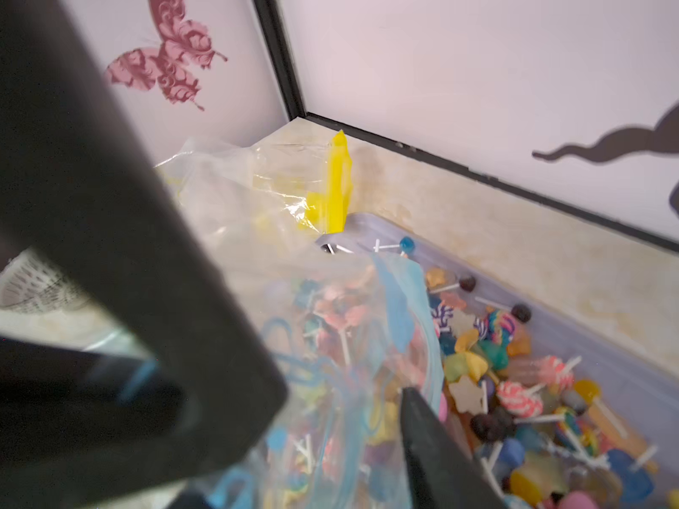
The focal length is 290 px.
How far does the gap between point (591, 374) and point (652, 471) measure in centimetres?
5.4

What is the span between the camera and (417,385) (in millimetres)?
135

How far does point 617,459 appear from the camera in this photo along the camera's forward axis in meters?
0.176

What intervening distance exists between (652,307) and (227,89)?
0.636 m

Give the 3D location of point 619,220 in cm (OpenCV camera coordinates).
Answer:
(29.4, -3.3, 30.2)

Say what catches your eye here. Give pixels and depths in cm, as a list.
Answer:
- yellow-zip bag (335,184): 33.9 cm

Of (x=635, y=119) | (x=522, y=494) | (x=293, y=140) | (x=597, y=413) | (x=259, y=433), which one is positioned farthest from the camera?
(x=293, y=140)

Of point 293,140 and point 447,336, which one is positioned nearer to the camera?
point 447,336

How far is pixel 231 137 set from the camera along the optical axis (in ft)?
1.858

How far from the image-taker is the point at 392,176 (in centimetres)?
41.1

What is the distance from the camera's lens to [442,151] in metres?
0.418

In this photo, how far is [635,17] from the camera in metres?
0.226

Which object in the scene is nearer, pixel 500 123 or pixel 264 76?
pixel 500 123

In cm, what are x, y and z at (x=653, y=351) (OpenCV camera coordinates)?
(23.2, 6.7, 21.6)

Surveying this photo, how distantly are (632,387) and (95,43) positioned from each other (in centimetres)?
67.9

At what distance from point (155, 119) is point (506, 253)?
55.3cm

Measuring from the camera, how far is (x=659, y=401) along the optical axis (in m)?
0.196

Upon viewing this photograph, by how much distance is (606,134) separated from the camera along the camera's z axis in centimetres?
27.9
